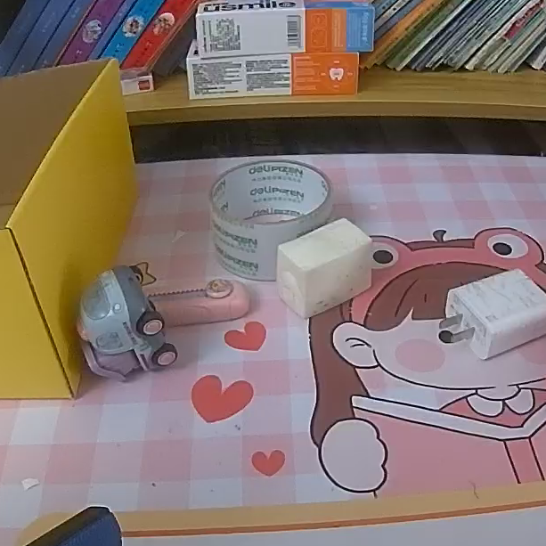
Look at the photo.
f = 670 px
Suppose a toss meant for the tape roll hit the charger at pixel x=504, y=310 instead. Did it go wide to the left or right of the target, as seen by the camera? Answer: Right
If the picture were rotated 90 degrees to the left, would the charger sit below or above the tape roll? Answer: Above
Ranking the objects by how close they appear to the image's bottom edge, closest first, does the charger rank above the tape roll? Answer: Yes
